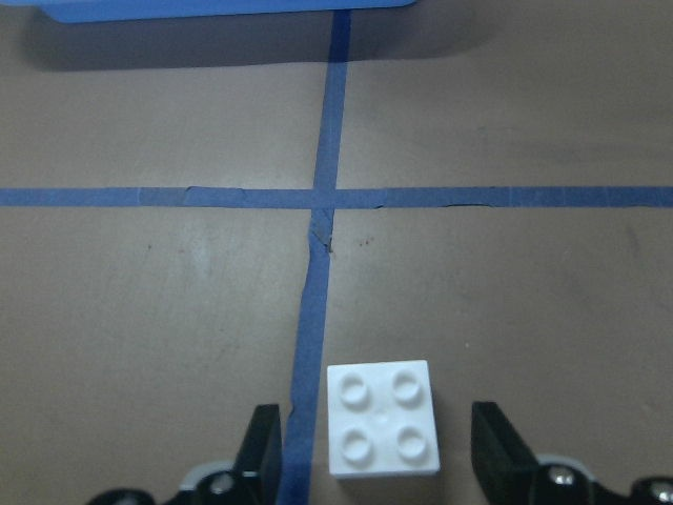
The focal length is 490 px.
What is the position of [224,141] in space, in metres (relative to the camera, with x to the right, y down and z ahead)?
(-0.056, -0.051, 0.231)

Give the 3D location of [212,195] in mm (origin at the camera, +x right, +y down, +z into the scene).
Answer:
(-58, -24, 217)

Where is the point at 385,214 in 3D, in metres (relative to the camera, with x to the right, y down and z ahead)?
(0.018, -0.015, 0.203)

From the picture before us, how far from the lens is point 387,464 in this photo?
14.0 centimetres

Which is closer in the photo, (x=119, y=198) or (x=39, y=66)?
(x=119, y=198)

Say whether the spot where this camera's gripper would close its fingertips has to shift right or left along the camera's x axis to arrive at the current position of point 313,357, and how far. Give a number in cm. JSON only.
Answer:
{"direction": "left", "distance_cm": 2.1}

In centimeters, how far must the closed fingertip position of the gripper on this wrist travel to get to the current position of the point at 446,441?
2.3

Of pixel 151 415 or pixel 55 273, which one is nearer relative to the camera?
pixel 151 415

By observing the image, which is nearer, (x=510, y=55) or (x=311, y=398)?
(x=311, y=398)

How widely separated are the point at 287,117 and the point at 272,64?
1.50 inches

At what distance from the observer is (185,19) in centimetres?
27.6

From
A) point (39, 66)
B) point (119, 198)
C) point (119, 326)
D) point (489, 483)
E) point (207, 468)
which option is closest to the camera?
point (489, 483)

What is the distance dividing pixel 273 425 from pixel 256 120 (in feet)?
0.500

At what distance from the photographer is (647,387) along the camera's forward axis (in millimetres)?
160

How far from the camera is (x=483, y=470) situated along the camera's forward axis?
12.6 cm

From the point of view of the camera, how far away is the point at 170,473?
0.164m

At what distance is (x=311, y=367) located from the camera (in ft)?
0.577

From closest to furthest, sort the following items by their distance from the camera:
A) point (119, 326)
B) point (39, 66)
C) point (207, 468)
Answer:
point (207, 468), point (119, 326), point (39, 66)

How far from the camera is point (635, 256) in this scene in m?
0.182

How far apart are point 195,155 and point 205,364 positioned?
102 mm

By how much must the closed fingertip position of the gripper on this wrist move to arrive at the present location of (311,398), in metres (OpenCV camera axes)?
(-0.022, -0.008, 0.011)

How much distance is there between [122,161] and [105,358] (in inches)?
3.81

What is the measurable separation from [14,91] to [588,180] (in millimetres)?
294

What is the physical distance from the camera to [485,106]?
0.224m

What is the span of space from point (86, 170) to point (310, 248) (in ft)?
0.393

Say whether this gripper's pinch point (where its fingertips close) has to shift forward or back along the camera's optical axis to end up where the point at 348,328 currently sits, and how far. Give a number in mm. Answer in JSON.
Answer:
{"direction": "forward", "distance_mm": 22}

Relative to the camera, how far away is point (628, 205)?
0.631 feet
